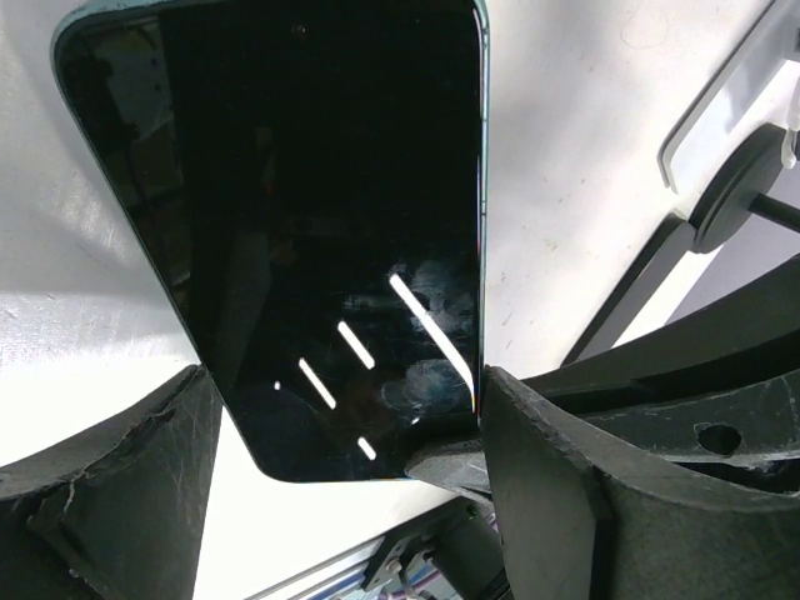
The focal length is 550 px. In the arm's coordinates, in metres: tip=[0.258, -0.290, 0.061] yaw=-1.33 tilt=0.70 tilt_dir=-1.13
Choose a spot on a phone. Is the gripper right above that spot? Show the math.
Phone: pixel (281, 119)
Where the gripper would land: (350, 372)
Error right in the picture ~ -0.012 m
Error up in the picture ~ 0.074 m
Picture right, in the arm's axes = (cos(yaw), sin(yaw)) = (cos(-1.33), sin(-1.33)) = (0.238, -0.971)
Picture up, in the arm's axes = (-sin(yaw), cos(yaw)) = (0.971, 0.238)
Move = error right * picture right + error up * picture up = -0.012 * (0.238, -0.971) + 0.074 * (0.971, 0.238) = (0.069, 0.029) m
Target = tip + move = (0.258, -0.290) + (0.069, 0.029) = (0.327, -0.261) m
Length of the move = sqrt(0.069**2 + 0.029**2) = 0.075 m
Lined up (within 0.02 m)? 0.075 >= 0.02, so no
